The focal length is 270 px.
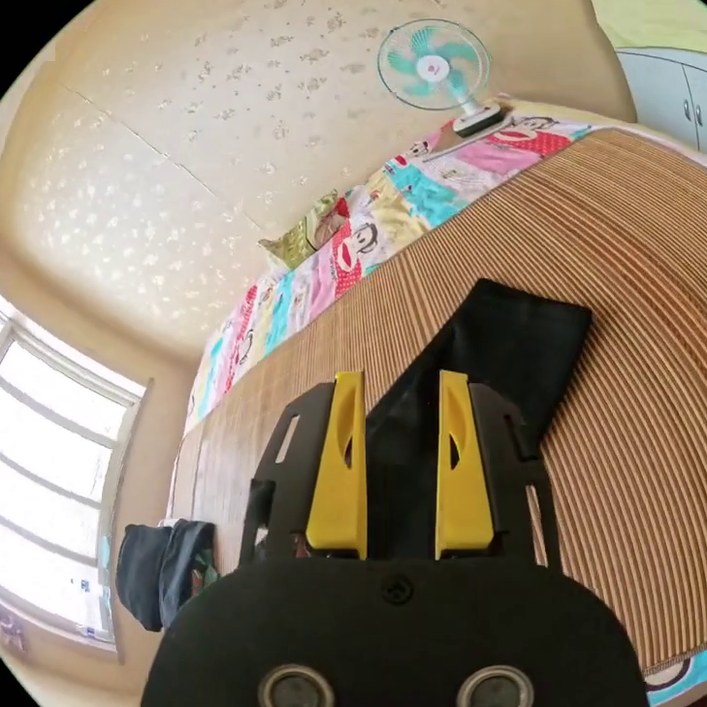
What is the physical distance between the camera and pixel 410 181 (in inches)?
35.20

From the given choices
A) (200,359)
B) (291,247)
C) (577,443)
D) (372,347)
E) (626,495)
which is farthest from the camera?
(200,359)

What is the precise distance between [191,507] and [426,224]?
1379 mm

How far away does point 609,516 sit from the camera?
0.16m

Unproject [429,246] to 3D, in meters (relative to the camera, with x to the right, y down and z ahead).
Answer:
(0.173, -0.258, 0.606)

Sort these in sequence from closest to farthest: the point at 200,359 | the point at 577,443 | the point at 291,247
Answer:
the point at 577,443, the point at 291,247, the point at 200,359

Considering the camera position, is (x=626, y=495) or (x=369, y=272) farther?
(x=369, y=272)

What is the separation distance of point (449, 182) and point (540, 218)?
1.308 ft

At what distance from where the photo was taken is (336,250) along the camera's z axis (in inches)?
40.05

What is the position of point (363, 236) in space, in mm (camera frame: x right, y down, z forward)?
(25, -408, 904)

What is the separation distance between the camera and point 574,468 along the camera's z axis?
210 millimetres

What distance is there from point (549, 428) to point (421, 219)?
25.48 inches

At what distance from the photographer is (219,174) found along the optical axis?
45.74 inches

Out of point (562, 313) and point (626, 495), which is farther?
point (562, 313)

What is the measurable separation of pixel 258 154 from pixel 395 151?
666 mm

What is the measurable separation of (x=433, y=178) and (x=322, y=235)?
543 millimetres

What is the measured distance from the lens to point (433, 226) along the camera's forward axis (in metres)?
0.64

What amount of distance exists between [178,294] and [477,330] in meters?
1.91

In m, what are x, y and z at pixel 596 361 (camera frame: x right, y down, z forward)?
(0.290, 0.002, 0.240)

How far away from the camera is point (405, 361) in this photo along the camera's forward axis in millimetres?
483

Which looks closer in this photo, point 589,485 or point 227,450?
point 589,485

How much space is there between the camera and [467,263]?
0.49 meters

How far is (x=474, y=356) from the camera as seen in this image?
1.162 ft
